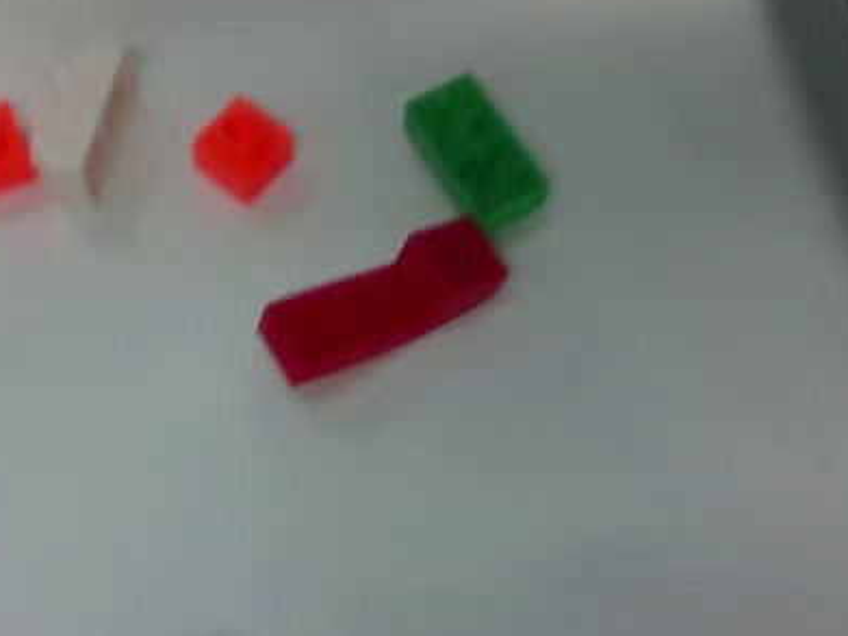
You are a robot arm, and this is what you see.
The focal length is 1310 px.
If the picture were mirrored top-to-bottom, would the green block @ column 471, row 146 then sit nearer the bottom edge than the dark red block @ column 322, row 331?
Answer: yes
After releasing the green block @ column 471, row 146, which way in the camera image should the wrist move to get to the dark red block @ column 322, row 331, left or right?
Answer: left
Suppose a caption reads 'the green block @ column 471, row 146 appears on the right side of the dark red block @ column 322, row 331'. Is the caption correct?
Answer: yes
